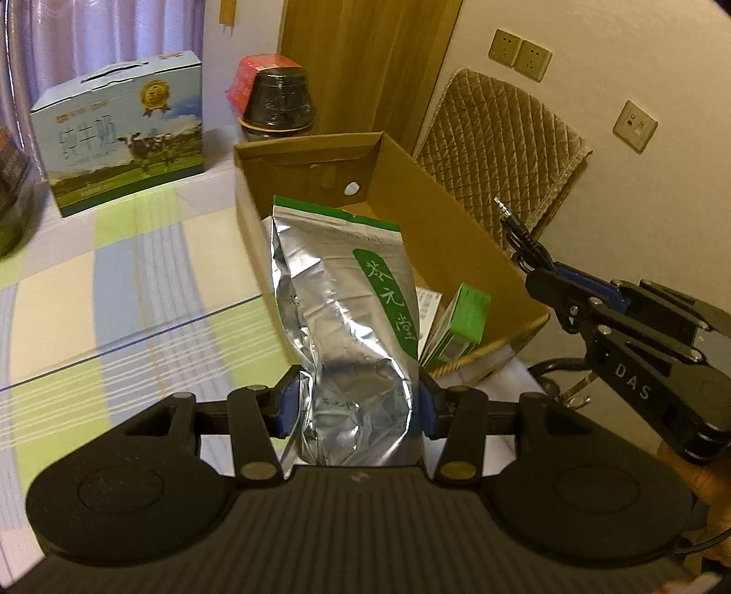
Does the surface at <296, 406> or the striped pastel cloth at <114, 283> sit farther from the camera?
The striped pastel cloth at <114, 283>.
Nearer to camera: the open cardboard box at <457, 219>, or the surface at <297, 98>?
The open cardboard box at <457, 219>.
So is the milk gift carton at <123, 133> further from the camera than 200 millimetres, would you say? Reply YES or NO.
YES.
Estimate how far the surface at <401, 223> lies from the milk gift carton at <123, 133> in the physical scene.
440 millimetres.
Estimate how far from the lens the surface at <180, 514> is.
43 millimetres.
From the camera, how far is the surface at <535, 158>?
661 millimetres.
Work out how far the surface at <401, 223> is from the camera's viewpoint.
472 millimetres.
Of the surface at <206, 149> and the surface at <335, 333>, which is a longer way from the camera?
The surface at <206, 149>.
